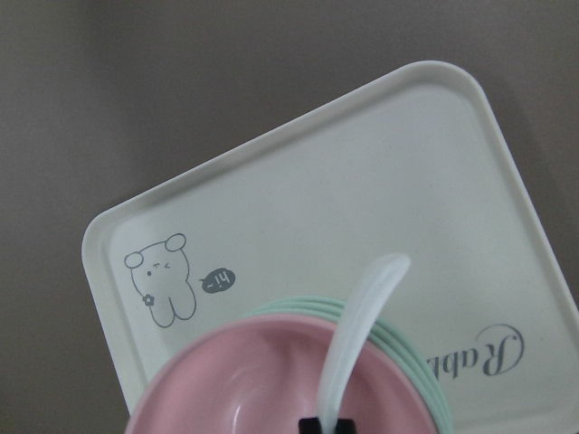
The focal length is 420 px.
The distance from the camera to the surface at (x=47, y=36) is 355 mm.
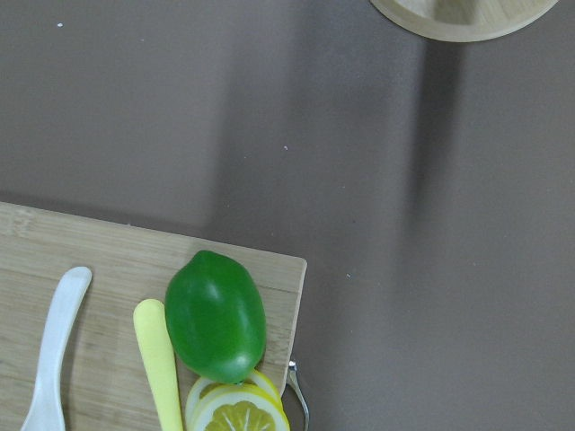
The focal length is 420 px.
The distance from the camera to the surface at (x=396, y=221) is 262 mm.
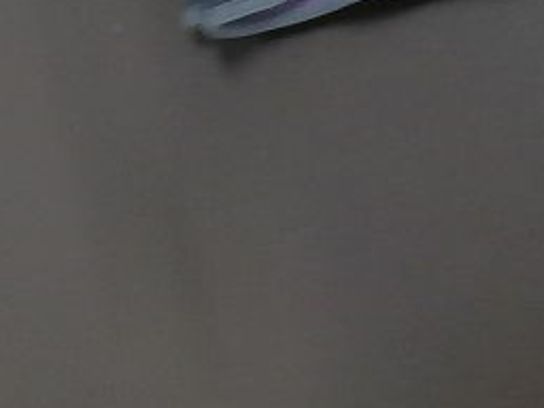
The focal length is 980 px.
The distance from the camera to the surface at (x=470, y=341) is 284 mm.
